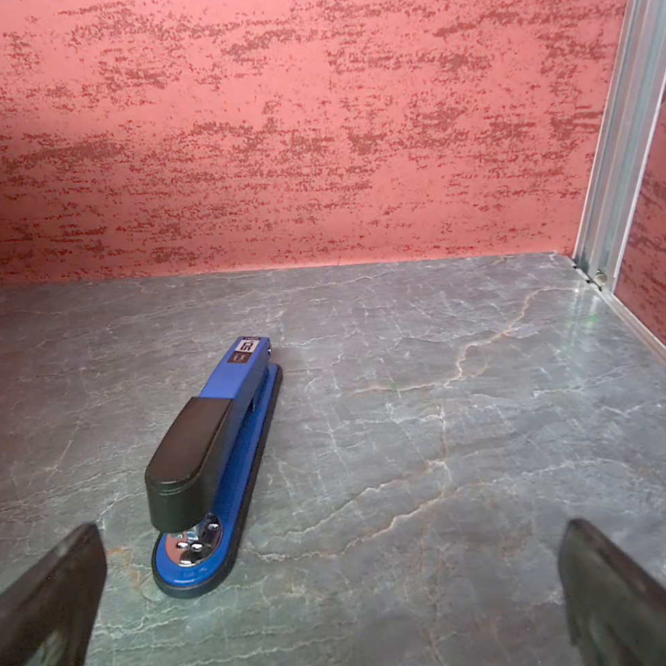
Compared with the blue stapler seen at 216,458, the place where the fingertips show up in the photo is lower.
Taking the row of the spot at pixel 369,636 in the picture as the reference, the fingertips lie above it.
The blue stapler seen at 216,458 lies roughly 141 millimetres from the fingertips.
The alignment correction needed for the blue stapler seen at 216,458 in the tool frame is 54 millimetres left and 80 millimetres down.
